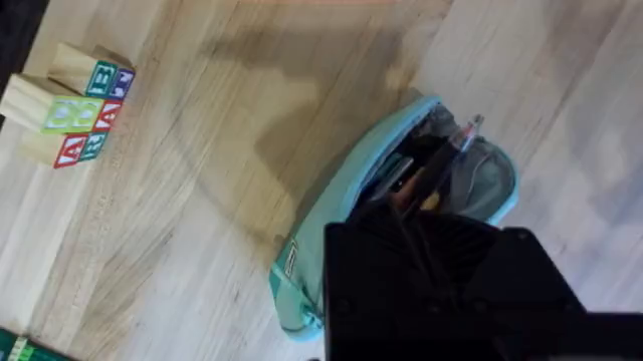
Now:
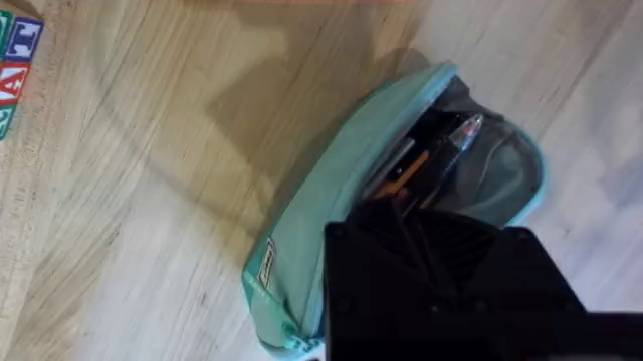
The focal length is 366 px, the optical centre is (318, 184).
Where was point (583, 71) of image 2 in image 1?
[561, 105]
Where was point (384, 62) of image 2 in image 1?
[389, 99]
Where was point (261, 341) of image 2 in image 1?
[283, 328]
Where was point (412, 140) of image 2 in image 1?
[411, 159]
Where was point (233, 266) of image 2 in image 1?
[262, 268]
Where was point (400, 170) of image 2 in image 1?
[401, 182]
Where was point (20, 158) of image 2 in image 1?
[105, 173]
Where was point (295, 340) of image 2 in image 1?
[311, 316]
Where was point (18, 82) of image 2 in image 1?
[113, 115]
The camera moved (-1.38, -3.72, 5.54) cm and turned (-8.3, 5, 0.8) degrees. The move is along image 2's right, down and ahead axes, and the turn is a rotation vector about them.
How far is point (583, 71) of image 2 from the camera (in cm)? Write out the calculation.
In image 1: (561, 105)
Lens distortion: small
Without the rotation = (561, 105) rotated by (8.3, -5, -0.8) degrees = (525, 50)
Parallax in x = 525 - 583 = -58 px
Pixels from centre = 525 - 318 = 207 px
Depth = (focal length * move right - pixels from centre * move ahead) / parallax = (366 * (-1.38) - 207 * 5.54) / (-58) = (-505.08 - 1146.78) / (-58) = -1651.86 / (-58) = 28.5 cm
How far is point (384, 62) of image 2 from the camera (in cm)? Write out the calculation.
In image 1: (389, 99)
Lens distortion: small
Without the rotation = (389, 99) rotated by (8.3, -5, -0.8) degrees = (357, 41)
Parallax in x = 357 - 384 = -27 px
Pixels from centre = 357 - 318 = 39 px
Depth = (focal length * move right - pixels from centre * move ahead) / parallax = (366 * (-1.38) - 39 * 5.54) / (-27) = (-505.08 - 216.06) / (-27) = -721.14 / (-27) = 26.7 cm
